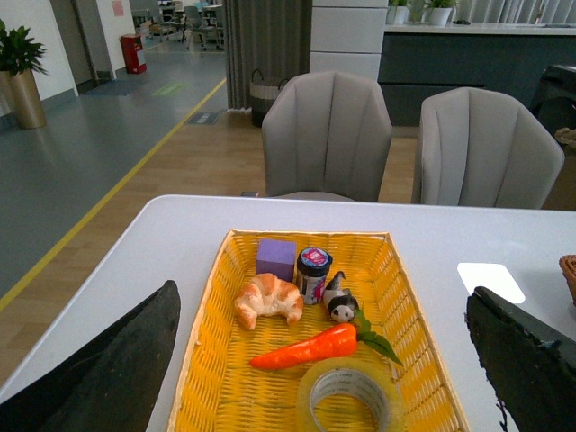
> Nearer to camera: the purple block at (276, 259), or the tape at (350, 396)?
The tape
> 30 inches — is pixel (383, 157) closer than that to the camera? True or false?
False
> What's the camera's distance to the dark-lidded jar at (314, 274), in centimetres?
50.0 centimetres
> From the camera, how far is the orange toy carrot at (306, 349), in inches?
17.5 inches
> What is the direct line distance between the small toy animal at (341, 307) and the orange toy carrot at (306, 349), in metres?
0.085 metres
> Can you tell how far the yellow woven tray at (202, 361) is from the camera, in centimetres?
40.7 centimetres
